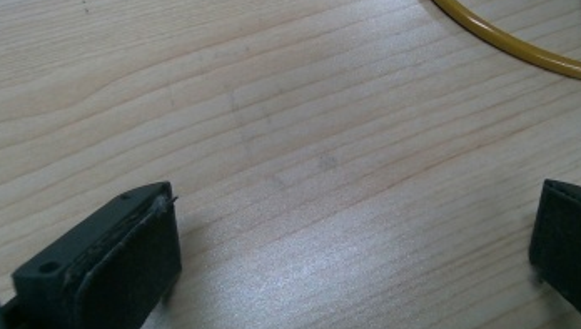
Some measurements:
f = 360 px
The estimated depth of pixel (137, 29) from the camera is 0.136 m.
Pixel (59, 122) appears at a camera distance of 0.120 m.
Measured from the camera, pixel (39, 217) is 0.106 m away.
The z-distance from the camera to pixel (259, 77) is 0.123 m.
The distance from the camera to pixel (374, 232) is 0.097 m.
